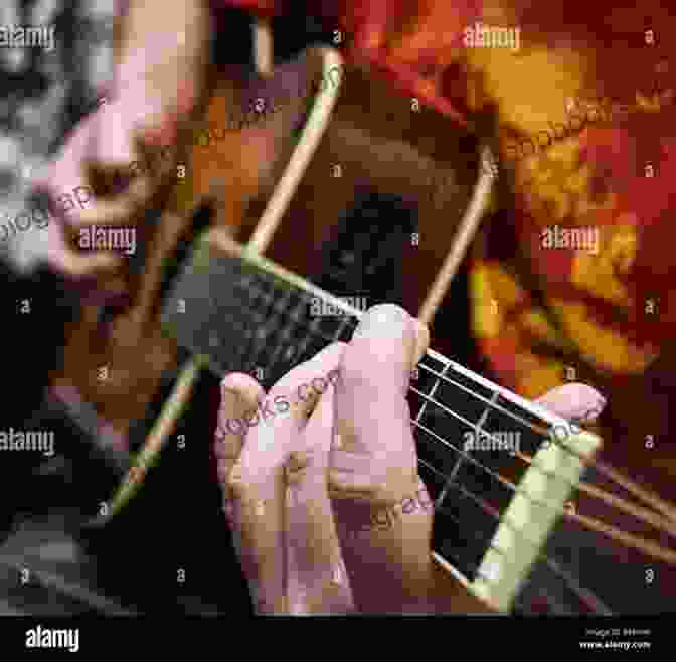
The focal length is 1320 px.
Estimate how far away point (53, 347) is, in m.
0.56
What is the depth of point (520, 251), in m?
0.50
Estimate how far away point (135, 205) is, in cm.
53.8
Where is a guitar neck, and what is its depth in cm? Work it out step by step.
Position in the image: (441, 408)
Opposite edges: (190, 261), (552, 523)
Apparent span = sqrt((552 - 190)**2 + (523 - 261)**2) = 447 px
Real span ~ 14.0 cm
Distance = focal length * real span / apparent span = 1320 * 14.0 / 447 = 41.3 cm
